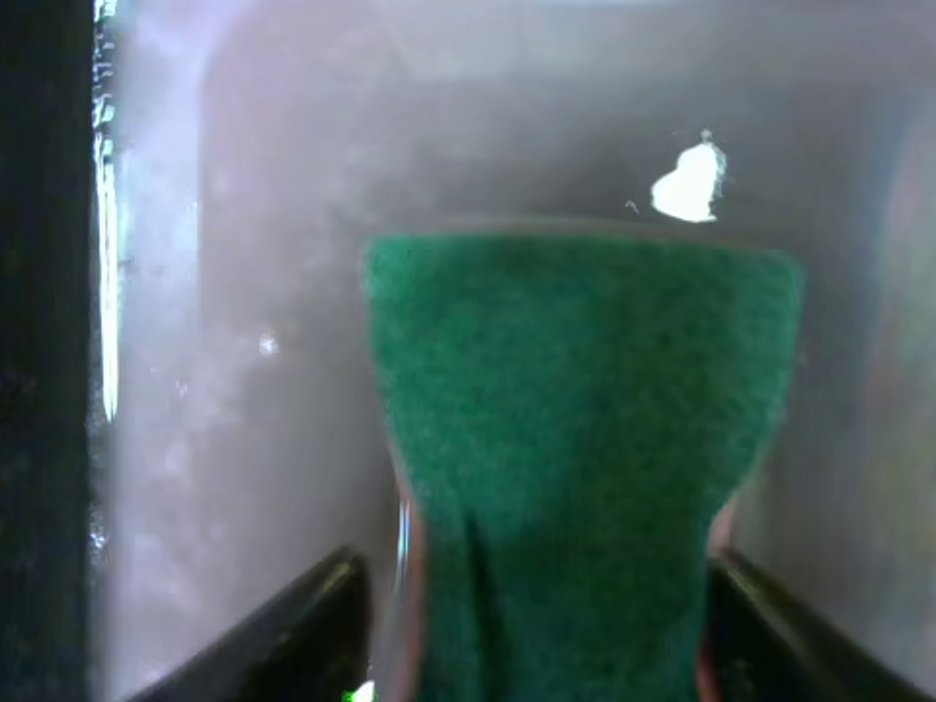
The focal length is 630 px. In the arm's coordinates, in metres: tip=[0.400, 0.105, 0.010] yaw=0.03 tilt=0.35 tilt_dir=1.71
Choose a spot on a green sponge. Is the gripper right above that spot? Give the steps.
Green sponge: pixel (582, 351)
Going straight down, the gripper lands at: (533, 581)
Error right in the picture: about 0.007 m
Error up in the picture: about 0.036 m
Picture right, in the arm's axes = (cos(yaw), sin(yaw)) = (cos(0.03), sin(0.03)) = (1.000, 0.030)
Picture up, in the arm's axes = (-sin(yaw), cos(yaw)) = (-0.030, 1.000)
Move = error right * picture right + error up * picture up = 0.007 * (1.000, 0.030) + 0.036 * (-0.030, 1.000) = (0.006, 0.036) m
Target = tip + move = (0.400, 0.105) + (0.006, 0.036) = (0.406, 0.141) m
Distance to move = sqrt(0.006^2 + 0.036^2) = 0.036 m
Lined up (within 0.02 m)? 0.036 >= 0.02, so no
